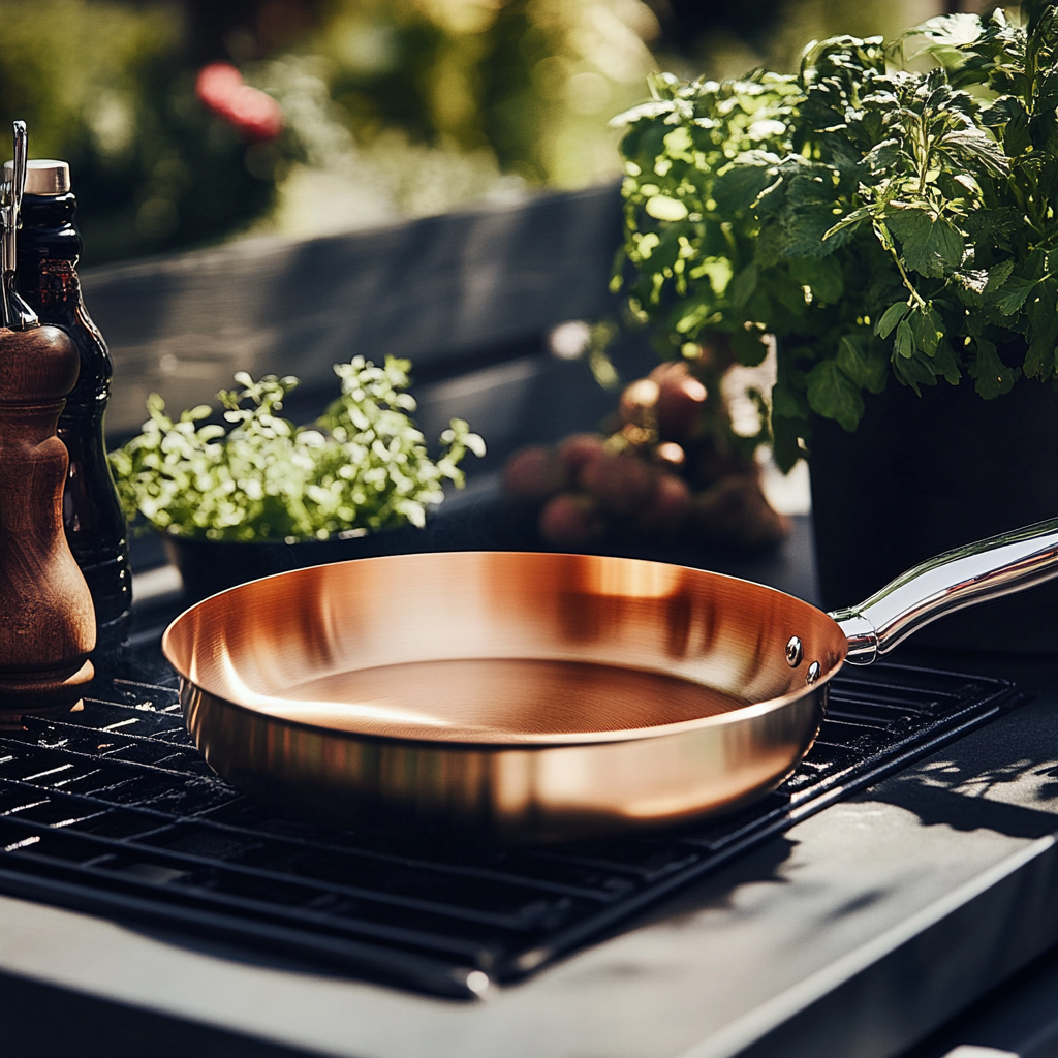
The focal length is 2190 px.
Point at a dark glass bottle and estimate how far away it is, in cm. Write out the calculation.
Position in the image: (86, 397)
Edge pixels: (35, 160), (116, 647)
Apparent size = sqrt((116 - 35)^2 + (647 - 160)^2) = 494 px
True size ≈ 22.4 cm
Depth = focal length * true size / apparent size = 2190 * 22.4 / 494 = 99.3 cm
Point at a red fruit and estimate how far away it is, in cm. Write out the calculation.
Position in the image: (677, 400)
Edge pixels: (674, 360), (681, 440)
Apparent size = sqrt((681 - 674)^2 + (440 - 360)^2) = 80 px
True size ≈ 4.8 cm
Depth = focal length * true size / apparent size = 2190 * 4.8 / 80 = 131.4 cm
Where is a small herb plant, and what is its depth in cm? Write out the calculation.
Position in the image: (291, 461)
Edge pixels: (117, 477), (481, 445)
Apparent size = sqrt((481 - 117)^2 + (477 - 445)^2) = 365 px
True size ≈ 18.9 cm
Depth = focal length * true size / apparent size = 2190 * 18.9 / 365 = 113.4 cm
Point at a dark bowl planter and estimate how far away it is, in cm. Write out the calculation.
Position in the image: (276, 556)
Edge pixels: (177, 568), (427, 538)
Apparent size = sqrt((427 - 177)^2 + (568 - 538)^2) = 252 px
True size ≈ 12.7 cm
Depth = focal length * true size / apparent size = 2190 * 12.7 / 252 = 110.4 cm
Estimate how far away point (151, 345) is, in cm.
146.4
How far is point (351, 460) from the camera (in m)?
1.130
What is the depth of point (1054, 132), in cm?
95.9
